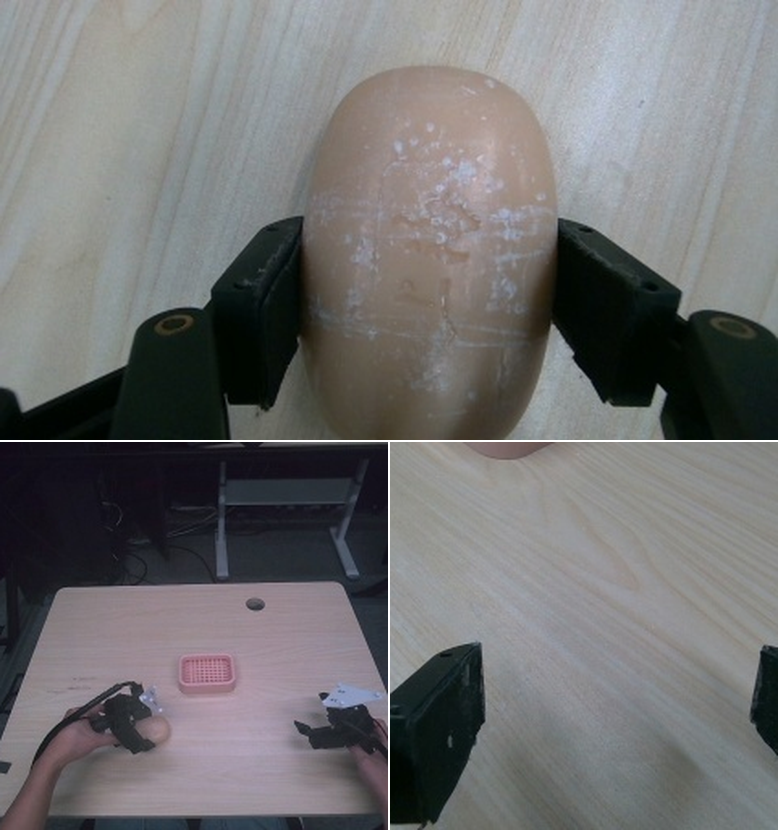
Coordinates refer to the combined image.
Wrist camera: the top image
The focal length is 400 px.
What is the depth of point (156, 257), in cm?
10.9
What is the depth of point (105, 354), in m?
0.109
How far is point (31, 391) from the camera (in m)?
0.110
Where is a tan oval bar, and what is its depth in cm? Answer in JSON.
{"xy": [432, 247], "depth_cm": 7.1}
